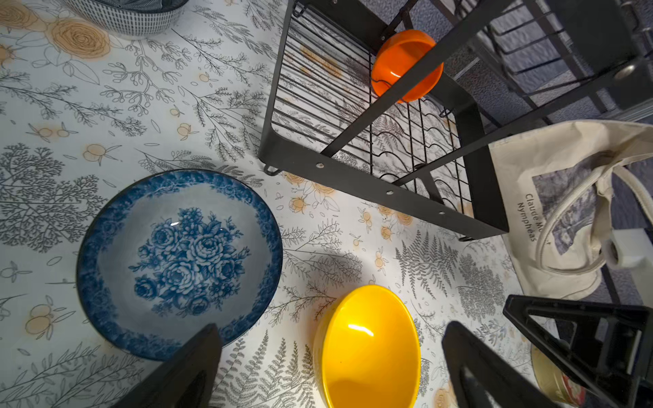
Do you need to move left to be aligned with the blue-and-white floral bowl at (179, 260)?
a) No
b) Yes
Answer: b) Yes
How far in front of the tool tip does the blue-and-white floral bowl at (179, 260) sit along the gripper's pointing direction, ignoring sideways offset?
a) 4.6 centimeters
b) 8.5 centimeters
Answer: b) 8.5 centimeters
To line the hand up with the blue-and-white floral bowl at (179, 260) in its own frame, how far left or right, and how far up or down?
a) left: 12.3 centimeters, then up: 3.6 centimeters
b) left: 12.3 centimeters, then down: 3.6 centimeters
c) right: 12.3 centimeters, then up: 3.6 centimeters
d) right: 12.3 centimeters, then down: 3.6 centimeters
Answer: b) left: 12.3 centimeters, then down: 3.6 centimeters
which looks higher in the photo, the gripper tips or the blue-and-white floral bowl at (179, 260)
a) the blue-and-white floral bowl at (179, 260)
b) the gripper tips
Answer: a) the blue-and-white floral bowl at (179, 260)
